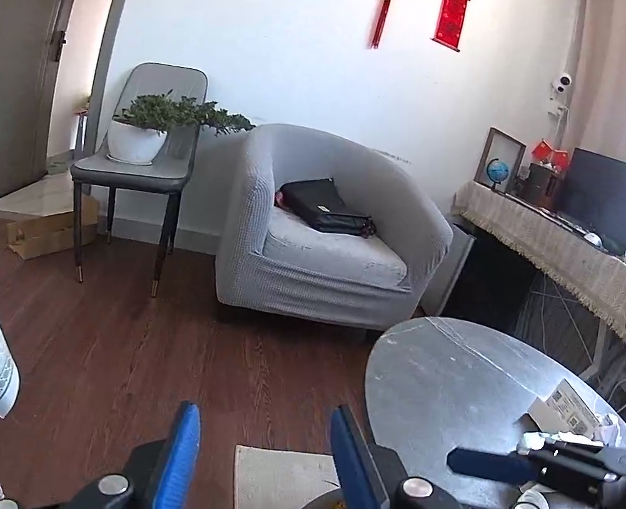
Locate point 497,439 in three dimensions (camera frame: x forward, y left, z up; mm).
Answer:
(305, -182, -165)

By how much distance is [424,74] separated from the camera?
5.195ft

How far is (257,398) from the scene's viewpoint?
38.74 inches

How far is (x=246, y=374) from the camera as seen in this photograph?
1063 mm

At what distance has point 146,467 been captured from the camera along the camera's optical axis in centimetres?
8.3

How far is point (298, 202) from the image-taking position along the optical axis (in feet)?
4.56

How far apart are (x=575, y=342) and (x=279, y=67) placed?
1741 millimetres

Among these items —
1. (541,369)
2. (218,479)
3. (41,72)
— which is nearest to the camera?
(541,369)

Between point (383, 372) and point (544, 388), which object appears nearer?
point (383, 372)

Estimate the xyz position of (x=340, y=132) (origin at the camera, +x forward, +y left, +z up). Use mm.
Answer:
(1645, -130, 542)

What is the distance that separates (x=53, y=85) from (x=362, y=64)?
6.659ft

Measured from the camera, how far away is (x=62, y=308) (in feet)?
3.44

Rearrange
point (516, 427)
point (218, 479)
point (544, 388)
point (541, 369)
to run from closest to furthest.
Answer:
point (516, 427), point (544, 388), point (541, 369), point (218, 479)

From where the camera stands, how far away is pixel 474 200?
1.73 m

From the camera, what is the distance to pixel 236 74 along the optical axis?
1.48m

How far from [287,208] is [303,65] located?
647 mm

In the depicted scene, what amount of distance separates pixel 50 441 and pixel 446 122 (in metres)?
1.91

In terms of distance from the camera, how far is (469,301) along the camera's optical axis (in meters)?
1.72

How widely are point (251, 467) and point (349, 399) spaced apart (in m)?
0.43

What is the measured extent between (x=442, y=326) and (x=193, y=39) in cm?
150.8

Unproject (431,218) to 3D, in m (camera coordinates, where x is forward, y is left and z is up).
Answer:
(1.222, -0.388, 0.126)

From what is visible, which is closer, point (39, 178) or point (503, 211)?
point (503, 211)

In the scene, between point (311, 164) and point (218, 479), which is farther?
point (311, 164)
